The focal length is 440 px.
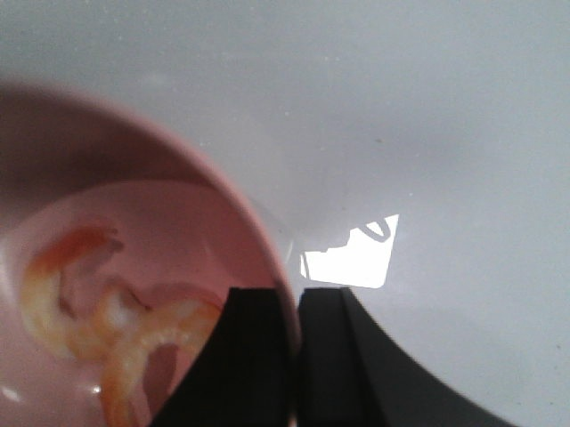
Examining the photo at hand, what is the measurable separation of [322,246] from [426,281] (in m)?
0.042

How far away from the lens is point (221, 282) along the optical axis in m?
0.155

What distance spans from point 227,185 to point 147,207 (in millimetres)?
29

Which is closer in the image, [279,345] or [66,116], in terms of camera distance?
[279,345]

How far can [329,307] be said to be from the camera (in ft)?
0.324

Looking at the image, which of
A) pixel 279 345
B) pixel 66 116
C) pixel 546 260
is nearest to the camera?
pixel 279 345

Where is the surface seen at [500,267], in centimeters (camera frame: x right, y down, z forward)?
(8.2, 2.4, 16.6)

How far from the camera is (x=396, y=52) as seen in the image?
0.146 metres

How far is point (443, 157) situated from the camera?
0.155 meters

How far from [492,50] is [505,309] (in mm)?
96

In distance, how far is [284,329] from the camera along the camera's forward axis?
0.290ft

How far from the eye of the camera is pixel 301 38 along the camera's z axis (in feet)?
0.474

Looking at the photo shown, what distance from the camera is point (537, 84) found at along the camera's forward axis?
0.149 metres

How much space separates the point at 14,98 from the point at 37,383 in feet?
0.319

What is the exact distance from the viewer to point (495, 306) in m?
0.170

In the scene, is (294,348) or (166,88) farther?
(166,88)

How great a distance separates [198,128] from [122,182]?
0.032 meters

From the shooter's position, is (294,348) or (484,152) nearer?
(294,348)

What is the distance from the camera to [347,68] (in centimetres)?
14.7

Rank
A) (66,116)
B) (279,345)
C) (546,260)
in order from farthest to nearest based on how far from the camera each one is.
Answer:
(546,260) > (66,116) > (279,345)

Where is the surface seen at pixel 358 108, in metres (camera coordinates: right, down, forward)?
(0.026, -0.032, 0.150)

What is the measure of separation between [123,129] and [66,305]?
64 mm

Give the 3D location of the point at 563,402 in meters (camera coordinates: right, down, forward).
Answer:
(0.116, 0.082, 0.182)
